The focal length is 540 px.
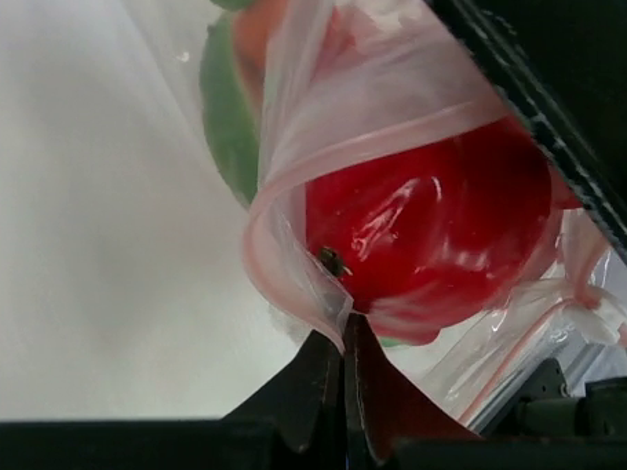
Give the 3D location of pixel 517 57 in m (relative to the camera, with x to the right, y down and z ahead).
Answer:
(0.026, -0.023, 0.069)

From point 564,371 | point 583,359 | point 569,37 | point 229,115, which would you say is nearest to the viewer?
point 569,37

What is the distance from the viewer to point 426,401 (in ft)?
0.264

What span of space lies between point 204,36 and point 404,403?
0.314 m

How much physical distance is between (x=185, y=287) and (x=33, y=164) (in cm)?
9.9

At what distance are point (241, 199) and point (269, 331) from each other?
0.284 feet

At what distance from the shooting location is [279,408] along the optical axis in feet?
0.273

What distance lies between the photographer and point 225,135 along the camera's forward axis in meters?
0.347

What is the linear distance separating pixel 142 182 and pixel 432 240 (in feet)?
0.725

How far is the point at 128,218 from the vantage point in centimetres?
29.8

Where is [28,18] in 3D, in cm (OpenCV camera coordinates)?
(-14.8, -11.2, 29.0)

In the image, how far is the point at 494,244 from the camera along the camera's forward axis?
0.437ft

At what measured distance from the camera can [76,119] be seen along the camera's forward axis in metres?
0.293

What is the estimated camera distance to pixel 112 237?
28.9 cm

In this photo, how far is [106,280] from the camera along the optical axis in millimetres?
282

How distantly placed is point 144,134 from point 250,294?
11.4 cm

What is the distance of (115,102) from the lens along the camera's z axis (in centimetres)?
31.0

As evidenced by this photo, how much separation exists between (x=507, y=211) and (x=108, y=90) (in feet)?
0.825

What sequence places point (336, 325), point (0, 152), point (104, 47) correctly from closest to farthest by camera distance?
point (336, 325), point (0, 152), point (104, 47)

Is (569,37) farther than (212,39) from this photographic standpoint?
No

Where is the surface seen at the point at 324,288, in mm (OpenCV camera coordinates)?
(3, 13, 131)

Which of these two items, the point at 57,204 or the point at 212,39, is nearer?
the point at 57,204

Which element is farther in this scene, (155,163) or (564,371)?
(564,371)
